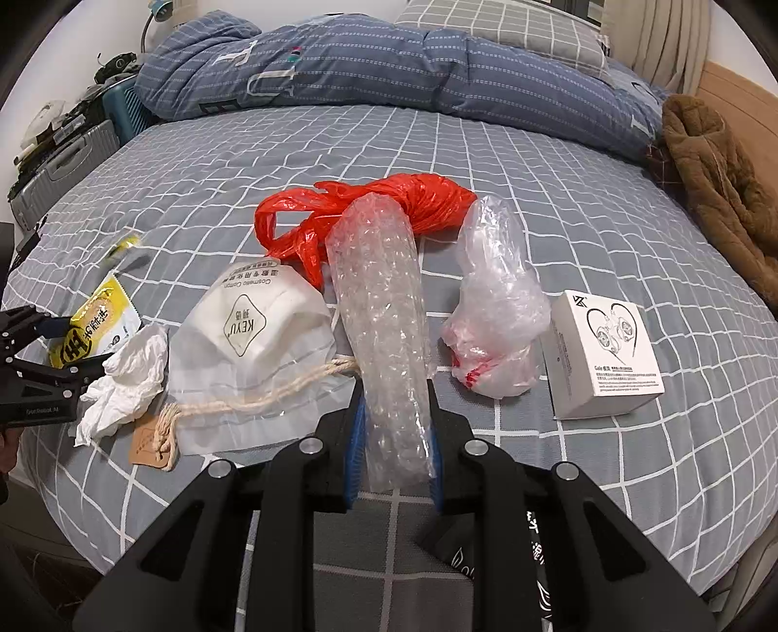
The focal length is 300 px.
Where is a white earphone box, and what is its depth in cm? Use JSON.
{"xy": [608, 350], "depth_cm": 13.9}
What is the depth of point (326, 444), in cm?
7.5
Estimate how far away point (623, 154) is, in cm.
56.0
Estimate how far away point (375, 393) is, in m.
0.103
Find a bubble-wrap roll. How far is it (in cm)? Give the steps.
Position in the image: (384, 311)
Opposite edges: (351, 347), (428, 334)
Apparent size = sqrt((428 - 351)**2 + (347 - 334)**2) = 78 px
Real size ~ 3.1 cm
Distance from the camera = focal length * real size / apparent size = 300 * 3.1 / 78 = 11.9 cm
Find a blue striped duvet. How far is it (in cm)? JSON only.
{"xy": [365, 63], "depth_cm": 47.6}
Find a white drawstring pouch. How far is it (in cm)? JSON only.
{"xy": [258, 331], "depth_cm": 13.3}
